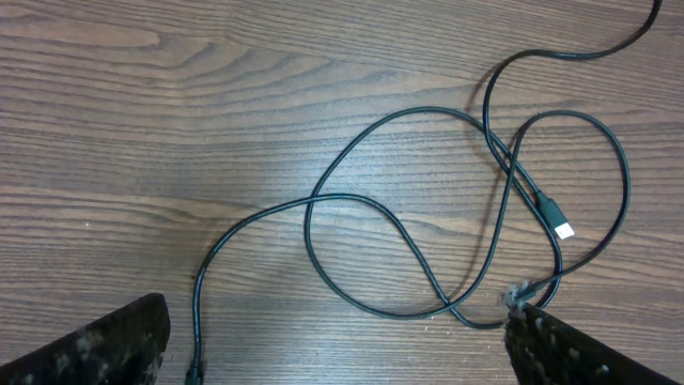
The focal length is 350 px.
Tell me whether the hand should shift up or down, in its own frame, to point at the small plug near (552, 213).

down

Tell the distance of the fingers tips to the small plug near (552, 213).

roughly 0.279m

